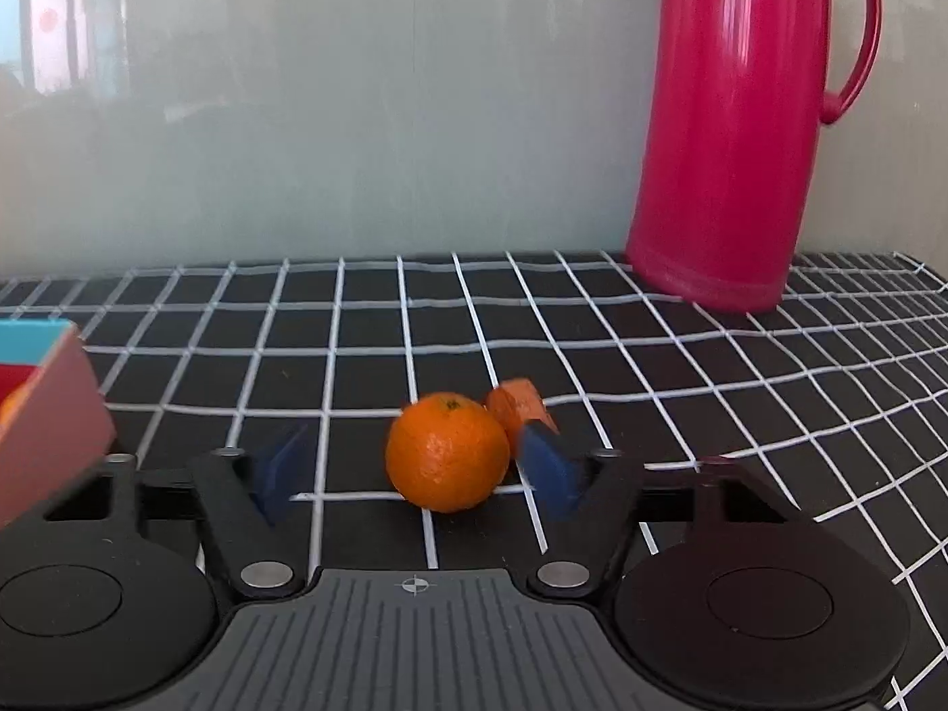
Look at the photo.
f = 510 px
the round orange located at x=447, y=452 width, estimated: 4.2 centimetres.
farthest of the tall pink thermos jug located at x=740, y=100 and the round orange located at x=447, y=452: The tall pink thermos jug.
